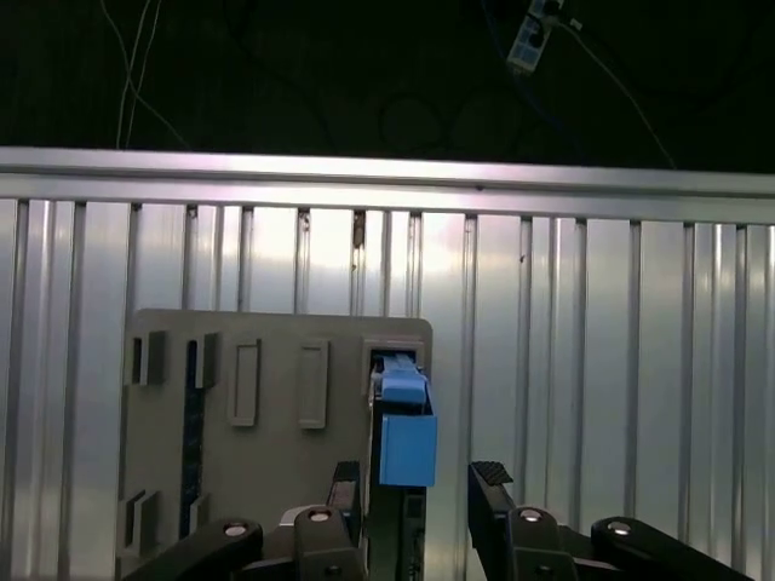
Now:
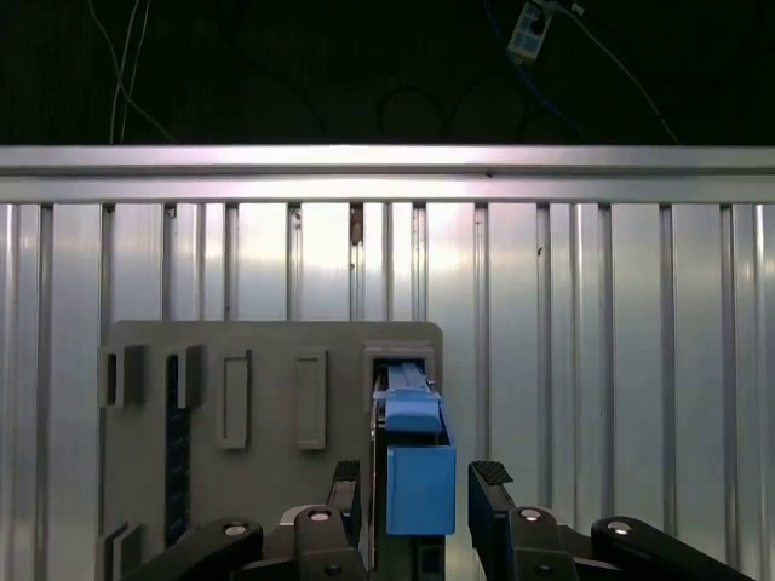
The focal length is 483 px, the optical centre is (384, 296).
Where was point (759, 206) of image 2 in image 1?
[719, 225]
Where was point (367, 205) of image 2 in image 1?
[369, 212]
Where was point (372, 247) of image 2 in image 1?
[372, 250]
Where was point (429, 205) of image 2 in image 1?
[424, 214]
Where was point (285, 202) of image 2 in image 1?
[295, 207]
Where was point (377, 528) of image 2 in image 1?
[371, 481]
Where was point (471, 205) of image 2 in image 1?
[462, 215]
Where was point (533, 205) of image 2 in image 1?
[517, 217]
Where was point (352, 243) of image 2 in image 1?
[355, 246]
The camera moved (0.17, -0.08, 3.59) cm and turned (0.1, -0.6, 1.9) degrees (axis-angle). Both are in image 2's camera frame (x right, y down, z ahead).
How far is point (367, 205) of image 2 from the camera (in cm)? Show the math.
Same point in image 1: (369, 212)
Lens distortion: small
With the camera's turn undone = (369, 212) rotated by (-0.1, 0.6, -1.9) degrees = (371, 213)
Disparity in y = 213 - 205 = 8 px, too small to triangulate
Depth: about 30.9 cm
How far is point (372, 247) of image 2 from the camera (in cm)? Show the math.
Same point in image 1: (372, 250)
Lens distortion: small
With the camera's turn undone = (372, 250) rotated by (-0.1, 0.6, -1.9) degrees = (376, 251)
Disparity in x = 376 - 372 = 4 px, too small to triangulate
Depth: about 30.8 cm
